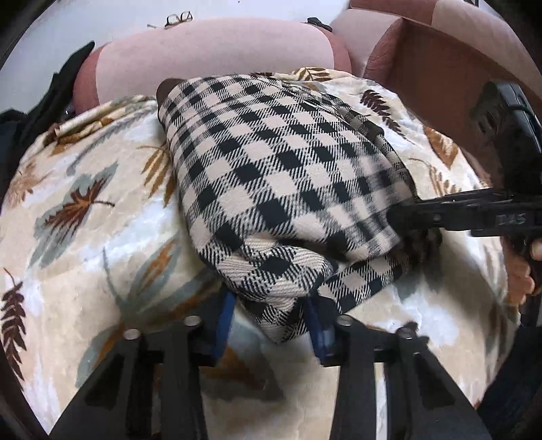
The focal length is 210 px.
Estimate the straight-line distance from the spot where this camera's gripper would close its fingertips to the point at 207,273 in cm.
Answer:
4.7

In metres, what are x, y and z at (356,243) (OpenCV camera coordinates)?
(0.052, 0.010, 0.118)

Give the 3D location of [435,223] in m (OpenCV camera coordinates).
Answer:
(0.118, -0.002, 0.115)

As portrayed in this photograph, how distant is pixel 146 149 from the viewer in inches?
9.03

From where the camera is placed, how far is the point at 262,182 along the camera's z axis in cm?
10.9

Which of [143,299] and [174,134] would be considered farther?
[174,134]

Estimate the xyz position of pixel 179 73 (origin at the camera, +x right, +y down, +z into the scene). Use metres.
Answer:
(-0.205, -0.343, 0.339)

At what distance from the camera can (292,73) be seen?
0.419 m

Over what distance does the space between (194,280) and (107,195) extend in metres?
0.147

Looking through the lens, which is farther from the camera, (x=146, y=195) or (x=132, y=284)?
(x=146, y=195)

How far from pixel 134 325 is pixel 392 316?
189 millimetres

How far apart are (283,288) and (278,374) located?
0.060 m

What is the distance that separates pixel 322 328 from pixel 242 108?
0.530ft

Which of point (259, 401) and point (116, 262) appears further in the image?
point (116, 262)

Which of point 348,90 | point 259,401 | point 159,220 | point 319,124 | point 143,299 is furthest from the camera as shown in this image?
point 348,90

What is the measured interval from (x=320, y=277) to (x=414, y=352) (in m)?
0.062

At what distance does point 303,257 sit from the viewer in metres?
0.105

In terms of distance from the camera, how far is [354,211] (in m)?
0.123

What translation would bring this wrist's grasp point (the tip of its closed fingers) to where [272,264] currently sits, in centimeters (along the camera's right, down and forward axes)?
(0.1, -1.7, -3.0)

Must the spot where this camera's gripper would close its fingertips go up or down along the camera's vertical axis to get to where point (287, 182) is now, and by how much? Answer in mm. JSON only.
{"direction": "up", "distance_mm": 59}

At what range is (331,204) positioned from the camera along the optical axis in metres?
0.116

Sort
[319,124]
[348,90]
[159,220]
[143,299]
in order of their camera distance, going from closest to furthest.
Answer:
[143,299] < [319,124] < [159,220] < [348,90]

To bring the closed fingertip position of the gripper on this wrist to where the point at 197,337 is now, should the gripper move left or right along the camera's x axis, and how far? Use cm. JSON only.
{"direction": "left", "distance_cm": 2.8}

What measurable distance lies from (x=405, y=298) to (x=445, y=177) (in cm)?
26.1

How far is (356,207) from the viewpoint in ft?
0.409

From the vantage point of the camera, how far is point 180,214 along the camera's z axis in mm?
171

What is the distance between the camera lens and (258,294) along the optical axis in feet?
0.323
